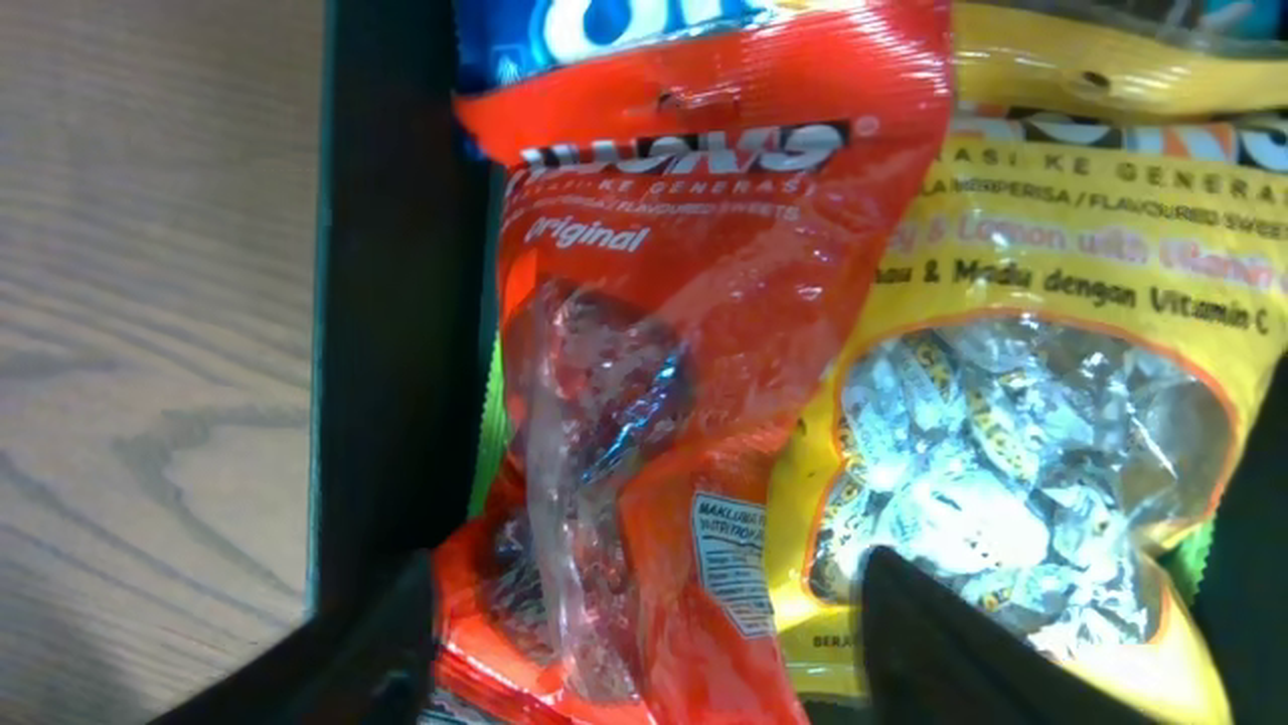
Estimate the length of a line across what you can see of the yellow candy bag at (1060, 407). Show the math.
Real size ~ 7.8 cm
Edges: (819, 391), (1253, 421)
Size in the image = sqrt((1253 - 819)**2 + (421 - 391)**2) = 435 px
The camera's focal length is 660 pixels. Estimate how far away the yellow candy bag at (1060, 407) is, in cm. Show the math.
Distance from the camera = focal length * real size / size in the image = 660 * 7.8 / 435 = 11.8 cm
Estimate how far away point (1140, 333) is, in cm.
11.7
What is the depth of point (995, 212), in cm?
12.1
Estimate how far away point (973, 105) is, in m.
0.125
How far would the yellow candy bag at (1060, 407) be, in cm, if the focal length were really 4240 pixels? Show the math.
Distance from the camera = focal length * real size / size in the image = 4240 * 7.8 / 435 = 76.0 cm
